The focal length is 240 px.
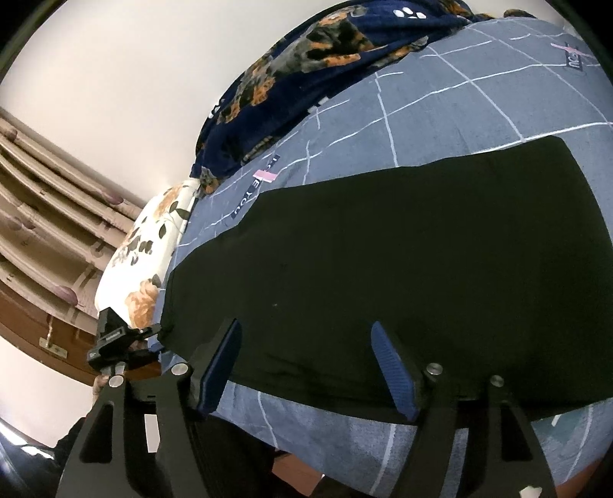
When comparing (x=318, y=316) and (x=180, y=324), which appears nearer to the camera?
(x=318, y=316)

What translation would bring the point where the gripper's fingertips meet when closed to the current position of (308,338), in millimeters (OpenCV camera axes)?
(1, 20, 36)

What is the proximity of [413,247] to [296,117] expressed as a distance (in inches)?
15.27

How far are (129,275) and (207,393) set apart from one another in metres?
0.826

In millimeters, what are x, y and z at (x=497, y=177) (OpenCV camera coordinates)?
(132, -57, 114)

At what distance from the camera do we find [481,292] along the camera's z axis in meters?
0.101

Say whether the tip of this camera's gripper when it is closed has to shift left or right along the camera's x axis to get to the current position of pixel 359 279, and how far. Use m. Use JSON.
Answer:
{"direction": "right", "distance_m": 0.036}

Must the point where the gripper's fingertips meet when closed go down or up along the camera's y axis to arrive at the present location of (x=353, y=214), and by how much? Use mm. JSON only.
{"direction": "up", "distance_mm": 74}

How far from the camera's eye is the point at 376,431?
0.109m

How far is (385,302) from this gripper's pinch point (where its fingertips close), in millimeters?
51

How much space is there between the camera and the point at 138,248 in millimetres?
703

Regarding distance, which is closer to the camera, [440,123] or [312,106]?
[440,123]

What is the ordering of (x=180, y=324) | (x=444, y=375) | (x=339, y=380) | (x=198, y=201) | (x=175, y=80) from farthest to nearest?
(x=198, y=201) → (x=175, y=80) → (x=180, y=324) → (x=339, y=380) → (x=444, y=375)

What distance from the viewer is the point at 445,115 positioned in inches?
6.79

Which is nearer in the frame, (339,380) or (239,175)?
(339,380)

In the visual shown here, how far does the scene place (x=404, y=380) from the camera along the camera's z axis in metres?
0.072

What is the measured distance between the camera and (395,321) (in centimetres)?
12.9

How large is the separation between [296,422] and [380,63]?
0.514 meters

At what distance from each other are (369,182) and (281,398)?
0.196 meters

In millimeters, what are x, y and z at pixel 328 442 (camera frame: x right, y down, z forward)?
(16, 125, 126)

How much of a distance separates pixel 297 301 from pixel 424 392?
0.135m

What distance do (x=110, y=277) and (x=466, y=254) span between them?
101.2 centimetres

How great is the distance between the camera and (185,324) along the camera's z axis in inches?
12.75

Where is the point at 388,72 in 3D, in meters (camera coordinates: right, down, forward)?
(0.135, -0.307, 0.277)

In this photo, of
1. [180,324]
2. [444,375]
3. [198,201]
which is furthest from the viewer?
[198,201]

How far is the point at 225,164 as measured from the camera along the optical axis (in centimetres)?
54.5

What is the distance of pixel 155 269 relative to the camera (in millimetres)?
643
